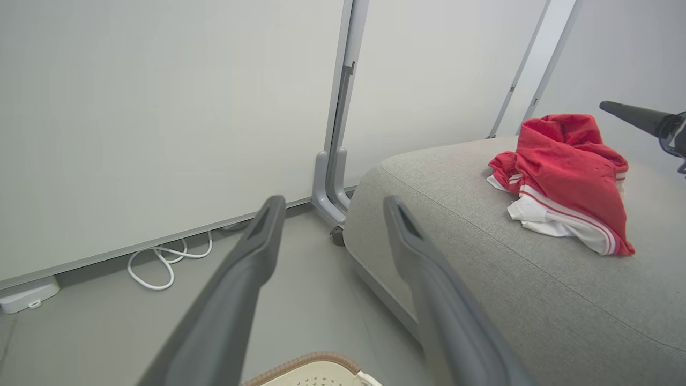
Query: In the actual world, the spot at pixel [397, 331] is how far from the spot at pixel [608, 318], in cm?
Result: roughly 40.0 cm
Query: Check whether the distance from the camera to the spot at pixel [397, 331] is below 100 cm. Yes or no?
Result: Yes.
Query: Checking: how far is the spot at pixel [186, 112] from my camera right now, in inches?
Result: It's 20.8 in away.
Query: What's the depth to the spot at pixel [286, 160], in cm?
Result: About 74.5 cm.
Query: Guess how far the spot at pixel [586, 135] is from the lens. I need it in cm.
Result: About 38.2 cm.
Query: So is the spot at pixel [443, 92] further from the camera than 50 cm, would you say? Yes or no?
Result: Yes.
